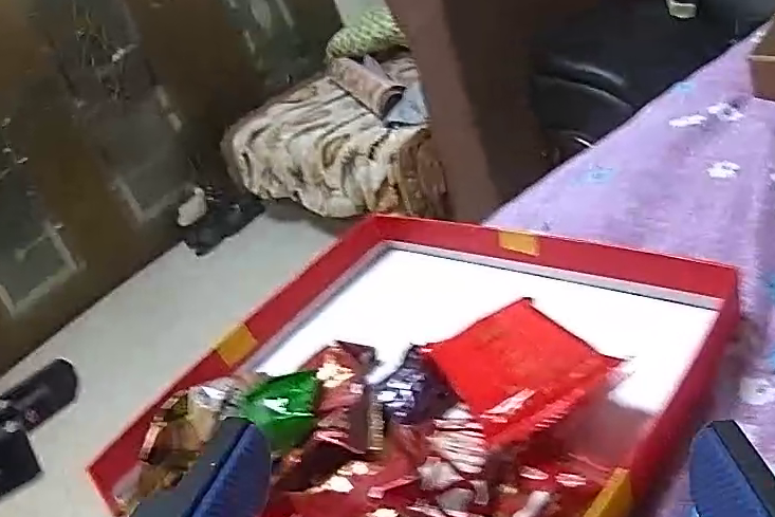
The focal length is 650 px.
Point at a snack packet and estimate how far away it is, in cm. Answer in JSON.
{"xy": [523, 366], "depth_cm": 25.8}
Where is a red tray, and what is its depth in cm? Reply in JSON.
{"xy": [692, 375], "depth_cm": 25.3}
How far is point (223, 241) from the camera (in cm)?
271.5
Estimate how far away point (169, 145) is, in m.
2.842
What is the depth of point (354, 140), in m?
1.932
